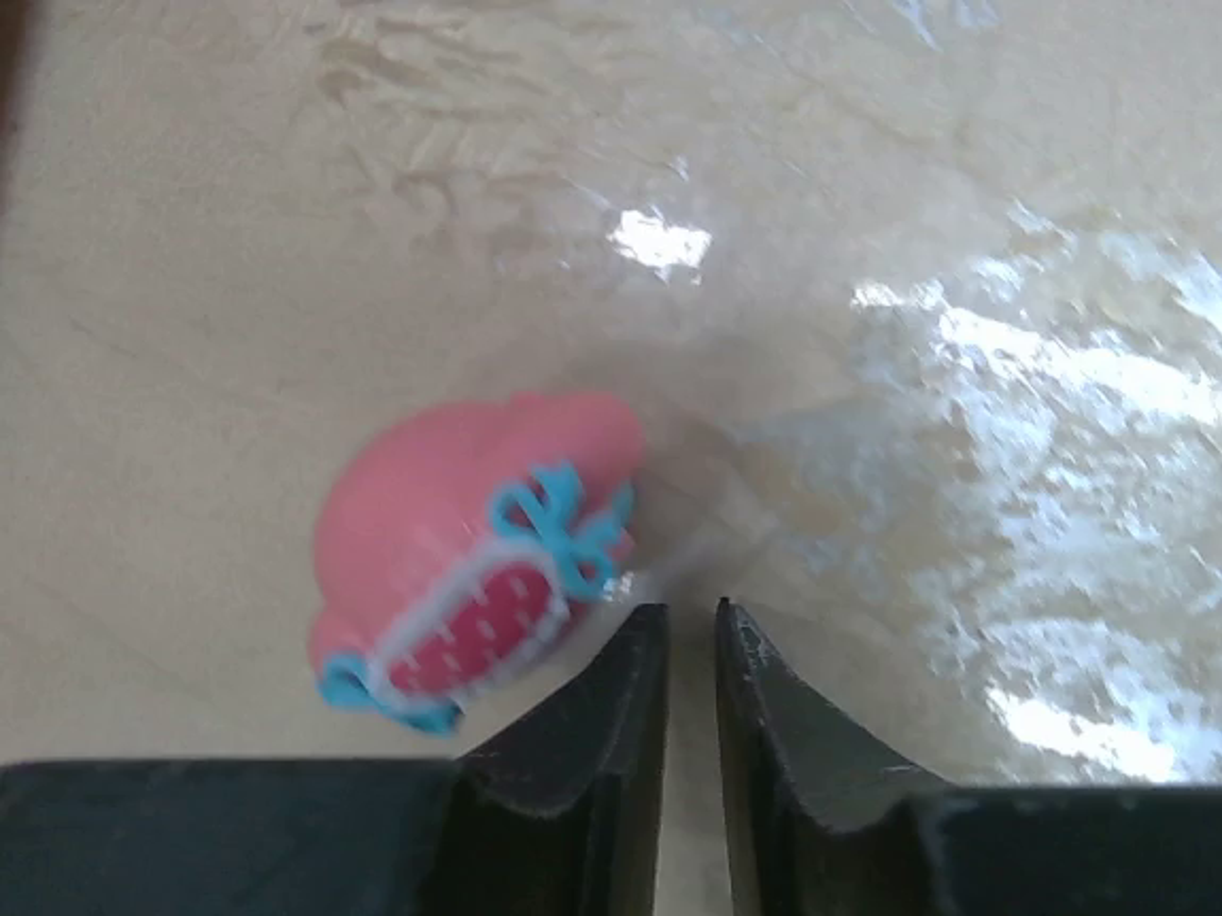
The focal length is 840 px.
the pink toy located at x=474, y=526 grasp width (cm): 4
